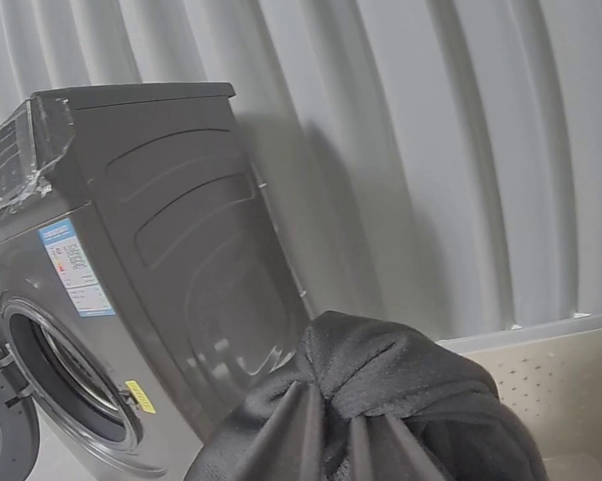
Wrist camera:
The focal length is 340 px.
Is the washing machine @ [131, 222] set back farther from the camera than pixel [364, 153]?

nope

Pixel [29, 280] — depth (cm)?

38.9 cm

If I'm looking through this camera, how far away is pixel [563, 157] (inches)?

23.7 in

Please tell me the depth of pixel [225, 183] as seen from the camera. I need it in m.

0.557 m

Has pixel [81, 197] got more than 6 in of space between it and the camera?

yep

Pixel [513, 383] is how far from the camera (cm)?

47.4 cm

